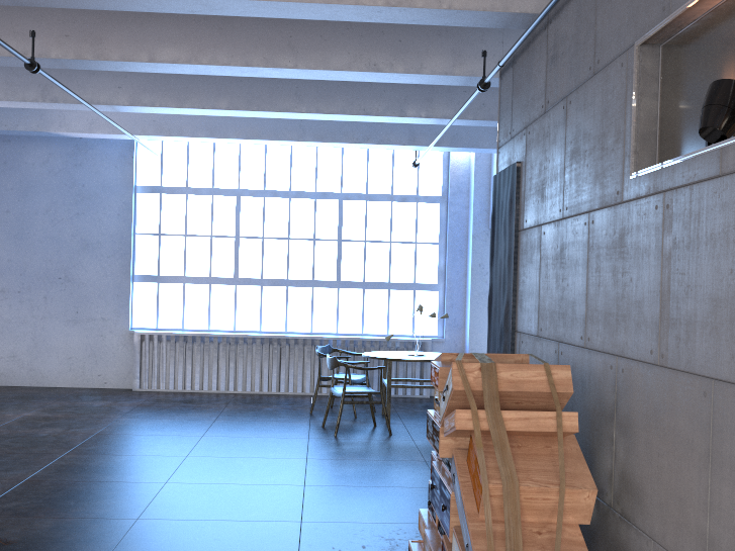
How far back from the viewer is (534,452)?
149 inches

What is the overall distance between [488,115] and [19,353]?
25.3ft

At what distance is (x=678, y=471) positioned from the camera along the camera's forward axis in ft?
10.9

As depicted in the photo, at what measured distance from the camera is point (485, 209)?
13.0m

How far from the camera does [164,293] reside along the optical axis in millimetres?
13277

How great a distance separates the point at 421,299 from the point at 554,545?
9971 mm

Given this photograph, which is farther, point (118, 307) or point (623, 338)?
point (118, 307)

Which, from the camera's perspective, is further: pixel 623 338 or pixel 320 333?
pixel 320 333

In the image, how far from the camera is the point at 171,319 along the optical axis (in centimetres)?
1328

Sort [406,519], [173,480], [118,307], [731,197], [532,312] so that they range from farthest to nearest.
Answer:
[118,307] > [173,480] > [406,519] > [532,312] > [731,197]

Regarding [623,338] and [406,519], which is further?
[406,519]

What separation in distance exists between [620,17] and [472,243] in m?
8.85

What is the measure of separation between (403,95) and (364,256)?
403cm

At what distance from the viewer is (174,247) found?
1330 cm

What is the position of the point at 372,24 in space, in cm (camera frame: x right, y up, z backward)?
(4, 216, -778)

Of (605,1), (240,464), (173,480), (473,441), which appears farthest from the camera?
(240,464)

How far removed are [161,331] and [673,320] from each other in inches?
417

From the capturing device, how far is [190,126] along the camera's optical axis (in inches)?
458

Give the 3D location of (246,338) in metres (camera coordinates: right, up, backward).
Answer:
(-1.79, -0.93, -13.22)

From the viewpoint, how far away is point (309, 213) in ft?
44.0

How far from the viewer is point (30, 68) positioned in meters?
7.09

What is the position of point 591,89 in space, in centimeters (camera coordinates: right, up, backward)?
(115, 95, -461)

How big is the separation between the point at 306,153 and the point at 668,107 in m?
9.88
